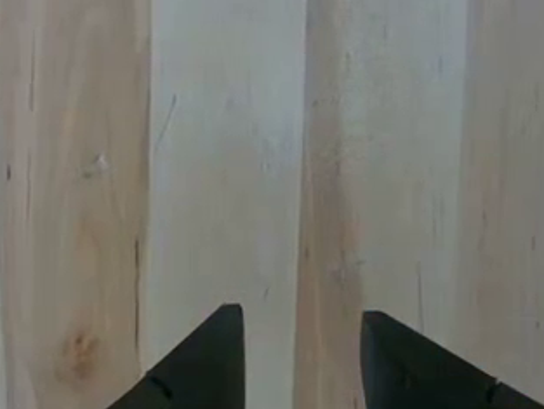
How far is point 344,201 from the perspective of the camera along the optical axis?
0.538 feet

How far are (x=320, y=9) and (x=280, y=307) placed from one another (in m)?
0.09

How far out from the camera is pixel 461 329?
16.8cm

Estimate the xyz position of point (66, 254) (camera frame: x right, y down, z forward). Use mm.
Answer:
(-59, 15, 161)

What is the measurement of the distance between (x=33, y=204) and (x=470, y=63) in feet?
0.43

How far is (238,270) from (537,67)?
0.342 ft

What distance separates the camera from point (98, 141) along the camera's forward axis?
0.523ft

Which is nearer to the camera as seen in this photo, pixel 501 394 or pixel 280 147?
pixel 501 394

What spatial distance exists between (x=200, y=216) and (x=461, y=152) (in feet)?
0.26

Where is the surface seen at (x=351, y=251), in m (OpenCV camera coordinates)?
(0.023, 0.014, 0.165)

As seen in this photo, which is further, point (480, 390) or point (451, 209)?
point (451, 209)

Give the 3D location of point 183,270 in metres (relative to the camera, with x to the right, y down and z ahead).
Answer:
(-0.026, 0.019, 0.163)

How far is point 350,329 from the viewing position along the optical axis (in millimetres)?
166

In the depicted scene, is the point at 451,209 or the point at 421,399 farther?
the point at 451,209

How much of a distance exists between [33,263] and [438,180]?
12.0 centimetres

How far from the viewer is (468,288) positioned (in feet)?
0.55

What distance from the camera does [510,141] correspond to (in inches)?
6.52

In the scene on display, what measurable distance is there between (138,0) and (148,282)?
79 millimetres

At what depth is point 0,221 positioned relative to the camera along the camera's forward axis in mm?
159

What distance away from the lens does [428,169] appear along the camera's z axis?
0.541ft

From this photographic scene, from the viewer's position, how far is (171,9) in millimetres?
159
